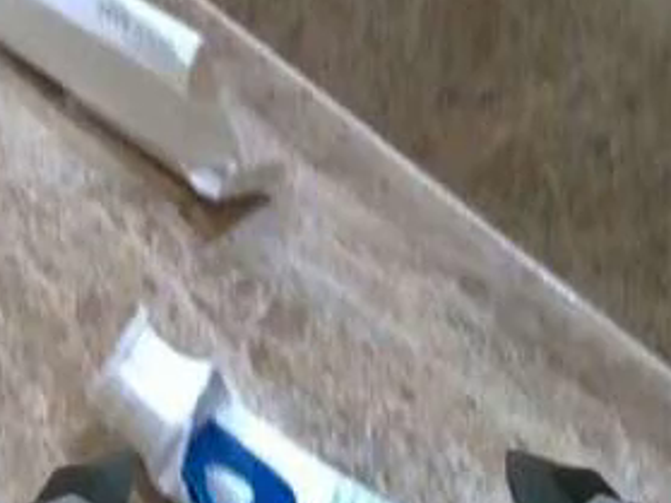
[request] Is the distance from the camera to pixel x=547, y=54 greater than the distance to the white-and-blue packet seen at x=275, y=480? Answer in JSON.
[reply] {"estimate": true}
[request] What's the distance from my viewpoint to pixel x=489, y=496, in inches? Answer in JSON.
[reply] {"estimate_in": 11}
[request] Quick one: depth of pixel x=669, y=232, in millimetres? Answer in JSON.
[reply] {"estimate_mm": 350}
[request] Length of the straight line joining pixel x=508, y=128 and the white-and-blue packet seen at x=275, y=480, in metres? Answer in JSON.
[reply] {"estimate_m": 0.19}
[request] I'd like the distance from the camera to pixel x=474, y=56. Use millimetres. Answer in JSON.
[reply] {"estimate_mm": 379}
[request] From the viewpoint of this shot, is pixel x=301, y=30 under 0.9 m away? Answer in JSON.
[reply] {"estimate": true}
